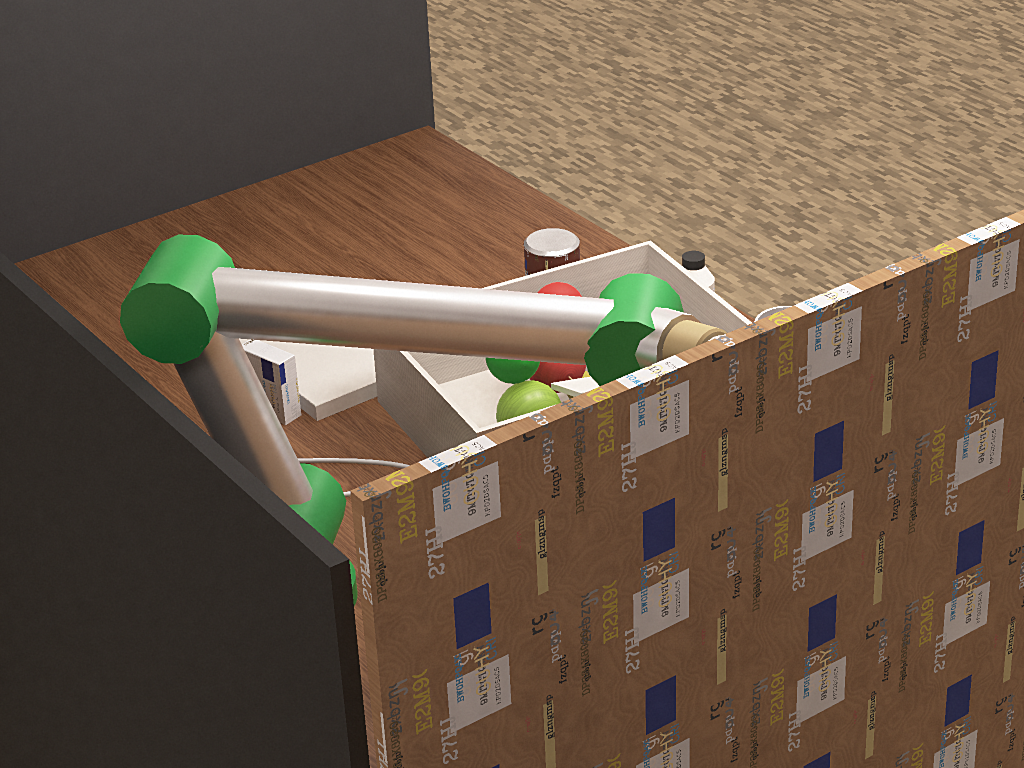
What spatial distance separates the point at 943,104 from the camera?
5153 mm

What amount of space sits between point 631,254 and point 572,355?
1.865ft

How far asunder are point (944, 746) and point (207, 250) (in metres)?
0.999

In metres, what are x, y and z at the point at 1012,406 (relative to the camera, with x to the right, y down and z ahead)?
(0.523, 0.024, 2.352)

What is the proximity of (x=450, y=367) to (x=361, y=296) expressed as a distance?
0.560 metres

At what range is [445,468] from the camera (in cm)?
190.8

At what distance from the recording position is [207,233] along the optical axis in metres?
3.272

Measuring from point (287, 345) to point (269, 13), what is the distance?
60.9 cm

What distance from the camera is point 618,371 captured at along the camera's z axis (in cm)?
238.9

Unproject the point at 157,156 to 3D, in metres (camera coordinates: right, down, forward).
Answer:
(-0.518, -0.332, 3.284)

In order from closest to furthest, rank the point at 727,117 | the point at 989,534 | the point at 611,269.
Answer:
the point at 989,534 < the point at 611,269 < the point at 727,117

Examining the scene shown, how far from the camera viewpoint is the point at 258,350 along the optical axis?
280.3 cm

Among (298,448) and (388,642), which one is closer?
(388,642)

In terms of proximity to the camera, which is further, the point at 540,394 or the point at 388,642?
the point at 540,394

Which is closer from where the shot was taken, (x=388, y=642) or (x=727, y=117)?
(x=388, y=642)

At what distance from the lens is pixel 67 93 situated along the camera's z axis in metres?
3.155

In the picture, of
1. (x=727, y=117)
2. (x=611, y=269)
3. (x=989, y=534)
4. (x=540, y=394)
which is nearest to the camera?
(x=989, y=534)

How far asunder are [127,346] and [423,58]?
767mm

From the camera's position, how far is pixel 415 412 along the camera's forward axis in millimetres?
2738

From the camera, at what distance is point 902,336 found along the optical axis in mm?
2196

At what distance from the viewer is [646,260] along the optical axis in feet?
9.660

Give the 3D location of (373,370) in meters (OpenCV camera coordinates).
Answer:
(-0.177, -0.017, 2.879)

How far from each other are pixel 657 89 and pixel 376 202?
207.5 cm
